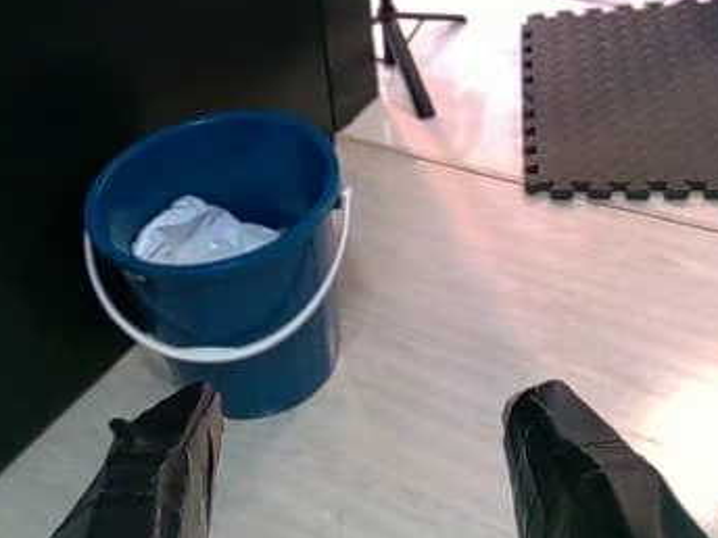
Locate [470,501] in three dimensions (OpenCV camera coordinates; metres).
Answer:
(0.111, 0.235, 0.865)

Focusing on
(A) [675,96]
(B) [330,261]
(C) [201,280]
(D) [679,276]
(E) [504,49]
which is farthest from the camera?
(E) [504,49]

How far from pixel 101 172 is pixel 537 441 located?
0.877 metres

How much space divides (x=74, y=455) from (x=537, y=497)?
948 millimetres

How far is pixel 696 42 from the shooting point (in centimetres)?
140.0

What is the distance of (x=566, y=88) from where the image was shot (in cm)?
135.5

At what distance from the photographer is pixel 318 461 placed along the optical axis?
0.917 m

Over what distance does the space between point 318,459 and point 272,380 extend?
0.100 meters

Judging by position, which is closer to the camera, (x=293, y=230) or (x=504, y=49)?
(x=293, y=230)

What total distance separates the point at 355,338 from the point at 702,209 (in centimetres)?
48.1

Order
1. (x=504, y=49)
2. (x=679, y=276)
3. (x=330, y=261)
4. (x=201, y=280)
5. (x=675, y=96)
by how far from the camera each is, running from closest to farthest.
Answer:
(x=201, y=280), (x=330, y=261), (x=679, y=276), (x=675, y=96), (x=504, y=49)

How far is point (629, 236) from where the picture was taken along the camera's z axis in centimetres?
112.0

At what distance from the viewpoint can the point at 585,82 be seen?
1.362 metres

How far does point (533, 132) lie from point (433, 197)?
0.631 ft

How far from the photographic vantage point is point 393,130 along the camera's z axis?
4.436 feet

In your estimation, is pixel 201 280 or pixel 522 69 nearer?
pixel 201 280

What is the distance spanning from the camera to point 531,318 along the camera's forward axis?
1.034m

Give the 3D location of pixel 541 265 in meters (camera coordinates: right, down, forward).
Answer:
(0.226, -0.003, 1.098)

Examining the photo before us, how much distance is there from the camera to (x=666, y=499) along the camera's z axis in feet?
0.261

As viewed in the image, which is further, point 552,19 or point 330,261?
point 552,19

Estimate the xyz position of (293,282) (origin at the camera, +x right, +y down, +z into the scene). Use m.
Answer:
(-0.067, 0.014, 0.849)

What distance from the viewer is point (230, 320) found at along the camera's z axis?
2.767 ft

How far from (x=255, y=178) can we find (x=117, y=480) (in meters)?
0.933
